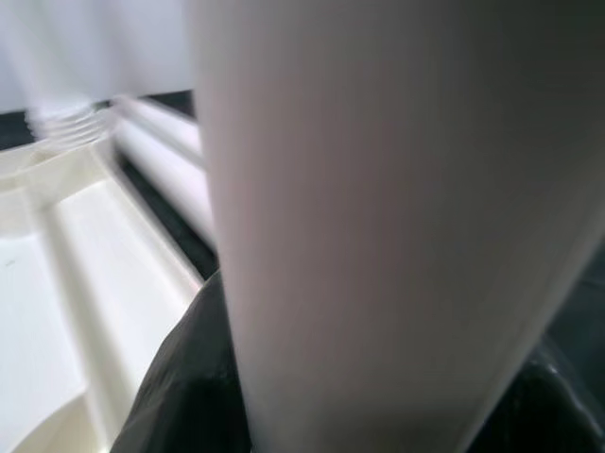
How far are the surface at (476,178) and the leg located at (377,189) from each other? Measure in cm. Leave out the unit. 1.2
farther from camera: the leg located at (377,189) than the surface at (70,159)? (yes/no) no
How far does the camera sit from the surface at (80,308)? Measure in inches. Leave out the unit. 8.5
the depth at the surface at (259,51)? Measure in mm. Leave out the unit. 51
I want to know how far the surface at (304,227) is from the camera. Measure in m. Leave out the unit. 0.055
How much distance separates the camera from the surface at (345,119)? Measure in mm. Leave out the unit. 47
